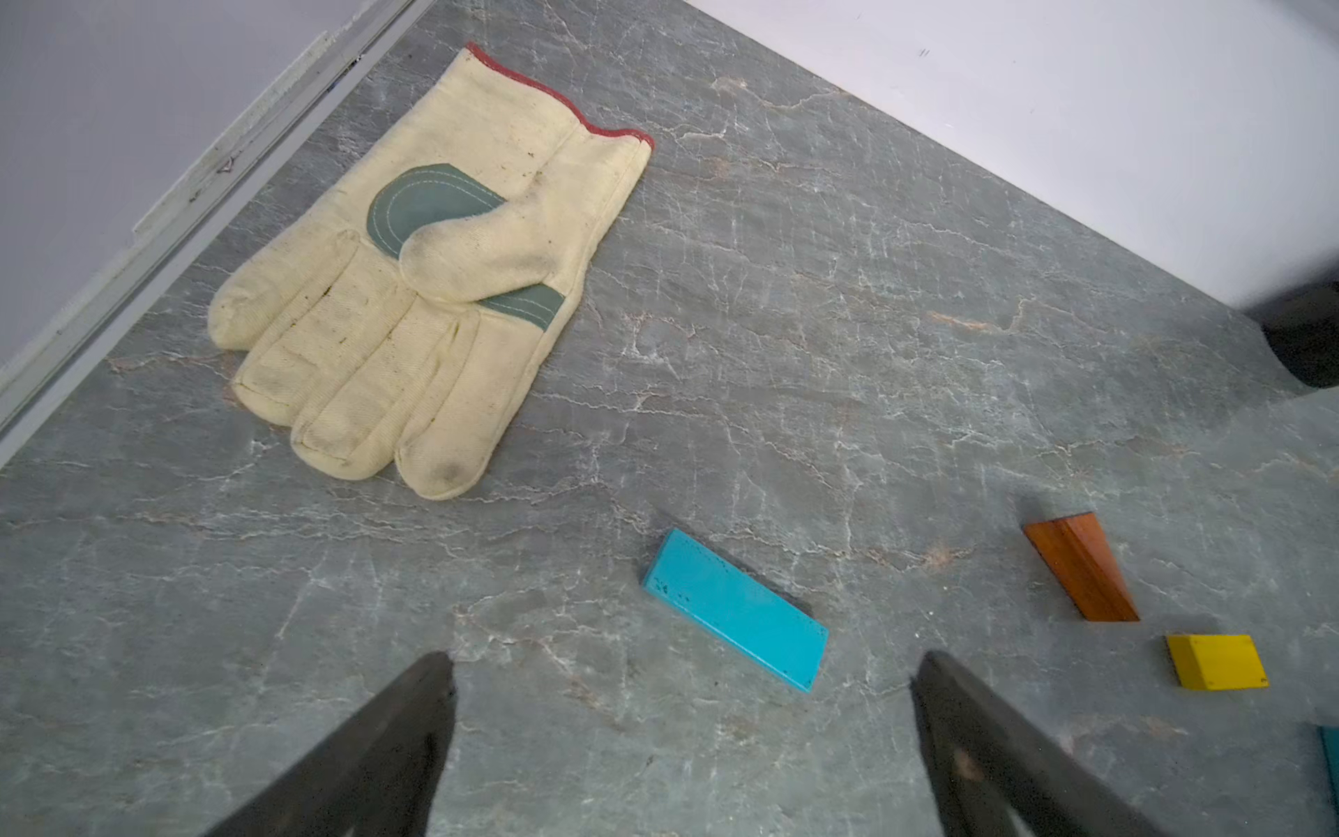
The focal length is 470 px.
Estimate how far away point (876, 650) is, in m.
0.25
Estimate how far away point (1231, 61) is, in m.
0.36
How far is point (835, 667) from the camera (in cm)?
24.0
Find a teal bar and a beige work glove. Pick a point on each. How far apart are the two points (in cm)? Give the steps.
Teal bar: pixel (690, 579), depth: about 22.1 cm
Beige work glove: pixel (402, 309), depth: about 22.9 cm
Gap in the image plane: about 18.5 cm
Depth gap = 22.9 - 22.1 = 0.8 cm
Total distance = sqrt(gap in the image plane^2 + depth gap^2) = sqrt(18.5^2 + 0.8^2) = 18.5 cm
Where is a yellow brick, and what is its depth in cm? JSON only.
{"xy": [1215, 664], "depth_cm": 29.1}
